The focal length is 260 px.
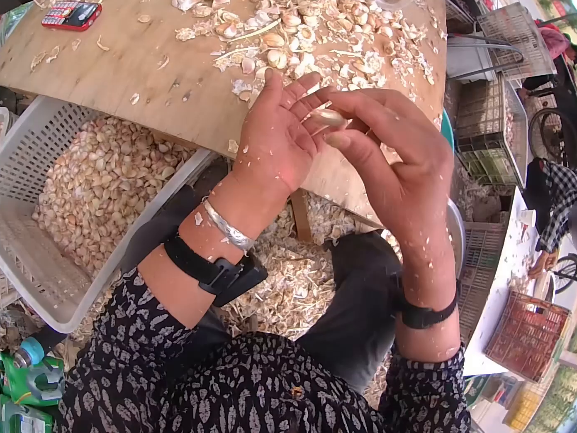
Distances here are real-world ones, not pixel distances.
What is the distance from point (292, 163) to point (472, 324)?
106.2cm

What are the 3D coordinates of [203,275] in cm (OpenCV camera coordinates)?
(-7.6, 5.2, 21.4)

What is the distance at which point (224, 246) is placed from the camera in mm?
218

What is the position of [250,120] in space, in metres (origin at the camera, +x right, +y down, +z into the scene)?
(-0.033, -0.087, 0.219)

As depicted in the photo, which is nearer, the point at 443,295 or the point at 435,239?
the point at 435,239

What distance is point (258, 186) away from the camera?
0.219 metres

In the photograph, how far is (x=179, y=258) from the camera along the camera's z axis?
0.211 meters

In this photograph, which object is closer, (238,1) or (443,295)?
(443,295)

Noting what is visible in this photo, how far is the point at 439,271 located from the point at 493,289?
88.7 centimetres

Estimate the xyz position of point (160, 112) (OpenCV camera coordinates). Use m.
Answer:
(-0.161, -0.135, 0.276)

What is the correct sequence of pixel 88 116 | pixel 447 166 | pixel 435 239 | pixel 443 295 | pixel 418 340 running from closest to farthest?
pixel 447 166, pixel 435 239, pixel 443 295, pixel 418 340, pixel 88 116

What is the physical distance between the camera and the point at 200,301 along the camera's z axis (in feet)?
0.725

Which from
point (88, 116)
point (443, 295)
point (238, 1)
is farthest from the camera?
point (88, 116)

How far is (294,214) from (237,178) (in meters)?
0.313

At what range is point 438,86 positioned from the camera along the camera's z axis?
438mm

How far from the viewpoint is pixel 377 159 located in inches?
6.20

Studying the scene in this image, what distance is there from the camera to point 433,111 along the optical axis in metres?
0.433

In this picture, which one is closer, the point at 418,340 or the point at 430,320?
the point at 430,320

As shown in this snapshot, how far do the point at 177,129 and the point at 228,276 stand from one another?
0.195 meters

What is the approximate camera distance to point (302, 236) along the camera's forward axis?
53.4cm

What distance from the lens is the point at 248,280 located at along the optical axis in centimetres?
26.8

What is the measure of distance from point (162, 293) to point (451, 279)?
262mm

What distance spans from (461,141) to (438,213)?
3.926ft
